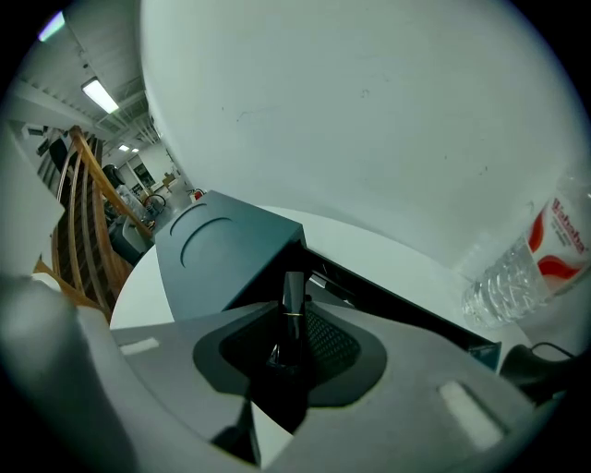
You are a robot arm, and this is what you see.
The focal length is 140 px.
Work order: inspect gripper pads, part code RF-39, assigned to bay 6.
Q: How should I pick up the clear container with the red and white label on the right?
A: Hold it gently around the middle, since its thin clear sides look easy to squash.
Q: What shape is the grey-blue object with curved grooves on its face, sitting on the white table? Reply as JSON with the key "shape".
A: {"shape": "boxy"}
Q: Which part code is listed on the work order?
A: The part code listed is RF-39.
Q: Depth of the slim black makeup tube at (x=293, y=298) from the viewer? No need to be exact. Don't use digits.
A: Eleven centimetres.
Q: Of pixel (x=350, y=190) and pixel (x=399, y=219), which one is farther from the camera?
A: Pixel (x=350, y=190).
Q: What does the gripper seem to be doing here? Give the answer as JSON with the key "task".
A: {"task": "holding or reaching for a slim black object above a white table"}
